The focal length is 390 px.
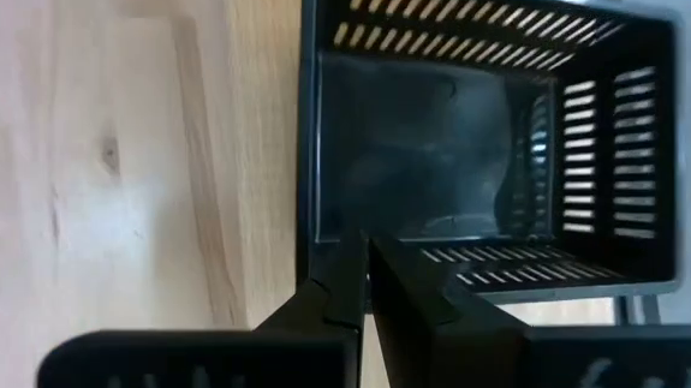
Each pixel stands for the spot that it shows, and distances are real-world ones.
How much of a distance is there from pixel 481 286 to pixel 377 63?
128 mm

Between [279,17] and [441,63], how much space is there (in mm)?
94

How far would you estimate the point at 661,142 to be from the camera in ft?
0.598

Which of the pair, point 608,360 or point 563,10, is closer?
point 608,360

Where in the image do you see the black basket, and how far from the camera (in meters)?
[483, 138], 0.232 meters

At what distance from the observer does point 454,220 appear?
0.748 ft

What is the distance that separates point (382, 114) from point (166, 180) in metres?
0.118

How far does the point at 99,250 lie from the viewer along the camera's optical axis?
18.7 centimetres

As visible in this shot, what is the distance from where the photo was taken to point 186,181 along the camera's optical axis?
0.648 ft

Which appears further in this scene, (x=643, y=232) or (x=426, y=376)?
(x=643, y=232)

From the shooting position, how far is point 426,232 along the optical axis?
22.4cm

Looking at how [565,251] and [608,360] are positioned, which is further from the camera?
[565,251]

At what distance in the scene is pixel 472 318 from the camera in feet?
0.200

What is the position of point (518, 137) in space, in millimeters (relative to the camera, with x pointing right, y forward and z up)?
(104, 237, 34)

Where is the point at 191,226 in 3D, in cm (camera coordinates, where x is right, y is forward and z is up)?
(-7.8, 19.8, -1.6)

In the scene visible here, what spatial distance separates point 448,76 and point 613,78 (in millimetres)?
84

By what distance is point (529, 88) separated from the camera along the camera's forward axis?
0.780 feet

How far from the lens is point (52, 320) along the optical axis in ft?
0.595
